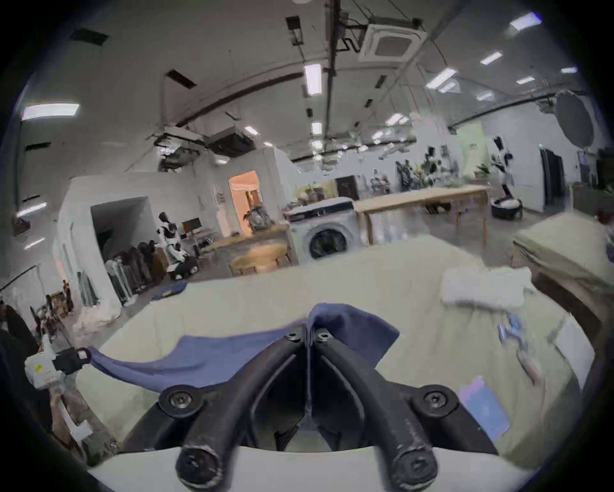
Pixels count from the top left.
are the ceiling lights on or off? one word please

on

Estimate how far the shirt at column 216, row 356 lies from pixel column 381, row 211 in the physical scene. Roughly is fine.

1.5 m

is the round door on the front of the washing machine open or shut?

it looks shut

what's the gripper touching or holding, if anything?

it seems to be holding a piece of blue fabric.

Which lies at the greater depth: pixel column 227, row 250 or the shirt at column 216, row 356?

Pixel column 227, row 250

